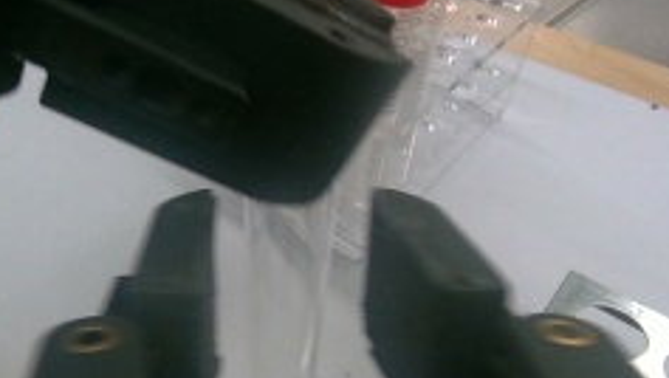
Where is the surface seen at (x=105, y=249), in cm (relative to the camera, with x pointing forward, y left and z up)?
(27.1, 10.6, -2.8)

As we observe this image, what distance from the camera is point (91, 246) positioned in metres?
0.271

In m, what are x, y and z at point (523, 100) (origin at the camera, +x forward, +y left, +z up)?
(0.402, -0.114, 0.053)

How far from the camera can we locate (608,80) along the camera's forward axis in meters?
0.476

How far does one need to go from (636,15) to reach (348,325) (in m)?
2.311

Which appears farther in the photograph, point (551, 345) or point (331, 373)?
point (331, 373)

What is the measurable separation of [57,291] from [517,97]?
296mm

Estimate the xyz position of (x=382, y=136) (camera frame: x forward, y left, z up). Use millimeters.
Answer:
(250, -18, 20)

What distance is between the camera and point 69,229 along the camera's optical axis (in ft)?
0.911

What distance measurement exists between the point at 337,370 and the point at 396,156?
0.300ft

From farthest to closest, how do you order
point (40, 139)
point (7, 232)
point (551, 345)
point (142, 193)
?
1. point (40, 139)
2. point (142, 193)
3. point (7, 232)
4. point (551, 345)

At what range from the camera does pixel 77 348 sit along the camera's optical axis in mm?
66

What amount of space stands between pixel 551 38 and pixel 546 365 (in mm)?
490

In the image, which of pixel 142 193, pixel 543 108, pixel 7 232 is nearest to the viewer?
pixel 7 232

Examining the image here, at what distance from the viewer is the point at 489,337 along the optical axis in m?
0.080

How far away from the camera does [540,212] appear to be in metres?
0.325

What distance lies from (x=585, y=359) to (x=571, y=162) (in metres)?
0.307

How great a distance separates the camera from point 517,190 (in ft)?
1.101

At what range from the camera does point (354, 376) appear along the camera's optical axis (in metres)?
0.237

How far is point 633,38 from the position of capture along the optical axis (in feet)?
6.945

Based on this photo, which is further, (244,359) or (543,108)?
(543,108)

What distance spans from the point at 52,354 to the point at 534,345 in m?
0.055

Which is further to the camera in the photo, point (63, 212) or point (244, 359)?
point (63, 212)
